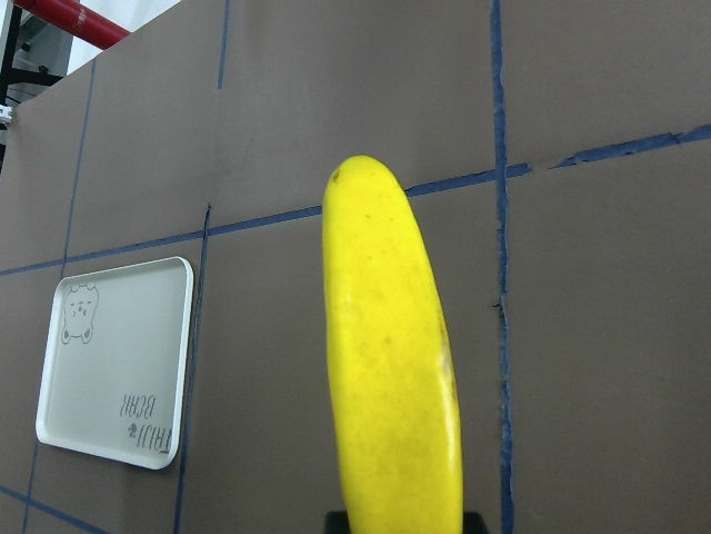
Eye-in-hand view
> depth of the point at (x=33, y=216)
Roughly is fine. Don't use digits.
one thousand thirty-eight millimetres
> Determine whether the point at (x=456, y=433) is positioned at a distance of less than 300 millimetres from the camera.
yes
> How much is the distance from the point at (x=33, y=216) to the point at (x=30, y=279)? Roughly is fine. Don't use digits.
one hundred thirty-seven millimetres
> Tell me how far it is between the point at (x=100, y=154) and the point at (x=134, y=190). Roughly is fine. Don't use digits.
one hundred sixty-two millimetres
